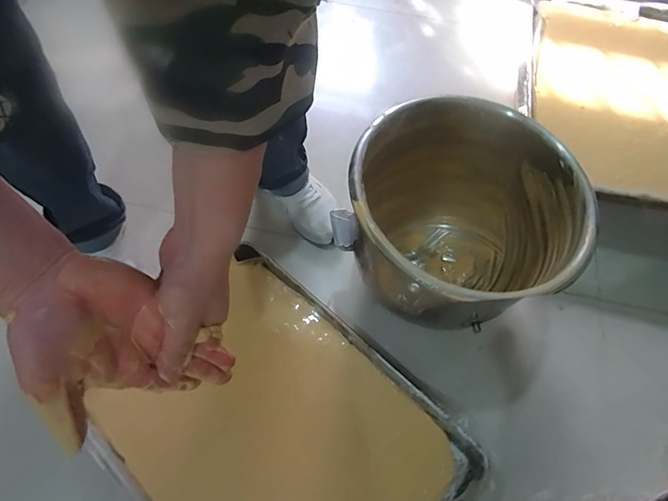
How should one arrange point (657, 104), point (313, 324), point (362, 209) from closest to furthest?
point (362, 209)
point (313, 324)
point (657, 104)

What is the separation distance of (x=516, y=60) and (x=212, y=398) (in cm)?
107.1

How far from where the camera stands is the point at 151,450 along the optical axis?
68.0cm

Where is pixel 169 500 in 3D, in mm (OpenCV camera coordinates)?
(-247, 375, 659)

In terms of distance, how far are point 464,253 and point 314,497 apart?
512 mm

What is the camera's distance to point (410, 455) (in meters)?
0.706

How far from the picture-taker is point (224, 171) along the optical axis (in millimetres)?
315

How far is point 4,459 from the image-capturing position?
0.763m

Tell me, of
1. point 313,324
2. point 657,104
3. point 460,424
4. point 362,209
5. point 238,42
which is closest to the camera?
point 238,42

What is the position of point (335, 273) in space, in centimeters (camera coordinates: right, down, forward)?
(0.5, 4.4, 84.7)

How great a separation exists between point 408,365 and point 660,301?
533 millimetres

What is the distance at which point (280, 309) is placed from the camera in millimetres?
778

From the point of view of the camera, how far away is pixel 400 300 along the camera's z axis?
64.8cm

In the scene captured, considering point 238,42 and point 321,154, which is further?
point 321,154

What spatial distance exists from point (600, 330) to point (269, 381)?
2.073 feet

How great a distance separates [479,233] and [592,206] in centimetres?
27.2

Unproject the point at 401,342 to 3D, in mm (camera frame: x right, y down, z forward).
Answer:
(131, 175, 802)

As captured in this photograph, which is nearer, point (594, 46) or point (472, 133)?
point (472, 133)

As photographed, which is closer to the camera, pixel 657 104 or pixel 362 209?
pixel 362 209

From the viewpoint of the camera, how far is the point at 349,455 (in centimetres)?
71.5

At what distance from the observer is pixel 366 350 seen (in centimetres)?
74.6

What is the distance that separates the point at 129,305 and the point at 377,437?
0.527 metres

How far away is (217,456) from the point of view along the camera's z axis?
0.690 meters
